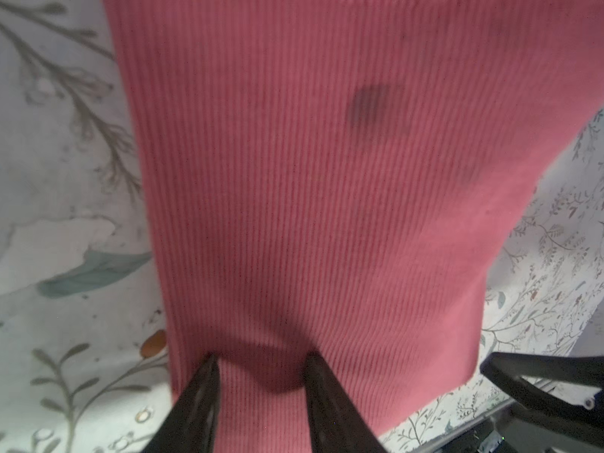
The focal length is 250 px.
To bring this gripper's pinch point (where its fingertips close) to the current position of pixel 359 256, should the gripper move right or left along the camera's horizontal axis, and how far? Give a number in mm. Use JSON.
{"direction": "right", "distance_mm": 33}

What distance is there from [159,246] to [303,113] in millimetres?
52

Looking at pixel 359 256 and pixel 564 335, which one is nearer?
pixel 359 256

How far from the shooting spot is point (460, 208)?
9.2cm

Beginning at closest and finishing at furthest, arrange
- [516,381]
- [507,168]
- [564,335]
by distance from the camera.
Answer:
[507,168]
[516,381]
[564,335]

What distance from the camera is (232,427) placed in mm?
93

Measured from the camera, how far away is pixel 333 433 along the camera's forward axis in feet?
0.216

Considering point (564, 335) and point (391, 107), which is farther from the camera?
point (564, 335)

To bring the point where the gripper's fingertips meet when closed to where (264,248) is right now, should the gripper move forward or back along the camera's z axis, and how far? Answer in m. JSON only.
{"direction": "back", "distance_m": 0.017}

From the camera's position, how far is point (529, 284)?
0.844ft

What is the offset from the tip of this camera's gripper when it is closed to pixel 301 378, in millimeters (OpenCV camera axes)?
(13, 4, 5)

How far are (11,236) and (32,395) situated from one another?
0.159 feet

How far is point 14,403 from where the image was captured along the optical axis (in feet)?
0.211

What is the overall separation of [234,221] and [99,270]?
0.042m

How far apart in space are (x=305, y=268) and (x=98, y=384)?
78mm

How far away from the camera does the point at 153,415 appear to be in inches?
3.56

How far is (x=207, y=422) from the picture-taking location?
0.236 feet

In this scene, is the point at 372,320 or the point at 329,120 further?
the point at 372,320

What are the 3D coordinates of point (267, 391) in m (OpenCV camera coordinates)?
(-0.013, 0.058, 0.094)

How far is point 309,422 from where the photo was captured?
91 mm

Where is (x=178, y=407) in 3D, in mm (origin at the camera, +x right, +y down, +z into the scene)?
(-34, 46, 65)

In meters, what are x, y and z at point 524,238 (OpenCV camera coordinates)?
(0.166, 0.008, 0.218)

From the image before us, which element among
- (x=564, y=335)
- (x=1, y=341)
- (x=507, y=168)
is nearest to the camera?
(x=1, y=341)

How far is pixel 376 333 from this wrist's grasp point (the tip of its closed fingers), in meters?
0.047

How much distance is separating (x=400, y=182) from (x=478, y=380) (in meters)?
0.288

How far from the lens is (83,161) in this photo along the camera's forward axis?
5.8 centimetres

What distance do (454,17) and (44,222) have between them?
11.4cm
